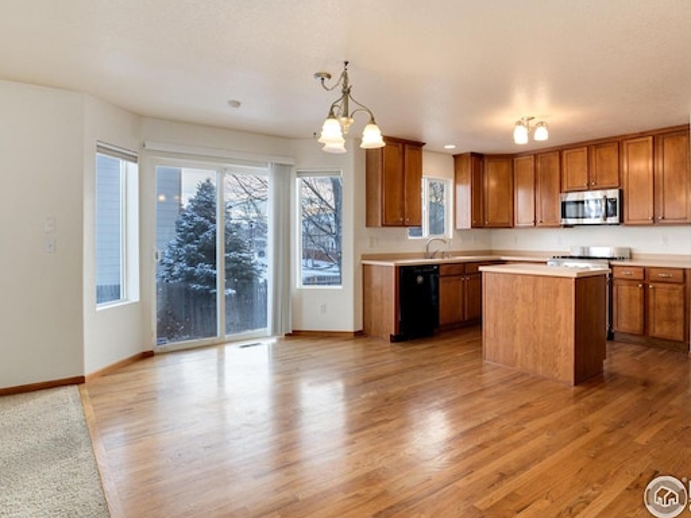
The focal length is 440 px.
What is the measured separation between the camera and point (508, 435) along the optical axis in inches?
103

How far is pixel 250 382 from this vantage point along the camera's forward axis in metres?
3.75

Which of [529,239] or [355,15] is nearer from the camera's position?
[355,15]

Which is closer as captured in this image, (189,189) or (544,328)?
(544,328)

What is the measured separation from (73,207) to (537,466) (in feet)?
13.1

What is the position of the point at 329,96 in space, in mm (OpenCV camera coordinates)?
(-124, -1394, 3767)

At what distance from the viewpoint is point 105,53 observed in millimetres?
3020

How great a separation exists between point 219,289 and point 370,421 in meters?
2.84

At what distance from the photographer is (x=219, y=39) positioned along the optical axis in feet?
9.02

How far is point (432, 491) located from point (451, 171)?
5.19 meters

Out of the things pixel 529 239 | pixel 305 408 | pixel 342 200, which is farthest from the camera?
pixel 529 239

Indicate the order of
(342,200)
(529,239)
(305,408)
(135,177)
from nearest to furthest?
(305,408) < (135,177) < (342,200) < (529,239)

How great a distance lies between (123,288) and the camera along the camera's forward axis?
15.0 feet

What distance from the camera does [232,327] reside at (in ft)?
17.4

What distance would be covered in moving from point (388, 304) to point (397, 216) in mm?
1141

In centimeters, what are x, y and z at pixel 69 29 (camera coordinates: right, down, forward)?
(-160, -135, 269)

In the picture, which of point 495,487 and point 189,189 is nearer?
point 495,487

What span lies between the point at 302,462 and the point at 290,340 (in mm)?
2948

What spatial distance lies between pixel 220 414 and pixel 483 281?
263cm

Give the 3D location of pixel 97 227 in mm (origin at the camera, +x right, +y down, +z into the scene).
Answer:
(-2277, -295, 4242)

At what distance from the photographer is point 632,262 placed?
15.7 ft

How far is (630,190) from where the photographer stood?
4.95 metres

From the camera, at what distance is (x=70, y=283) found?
12.8 feet
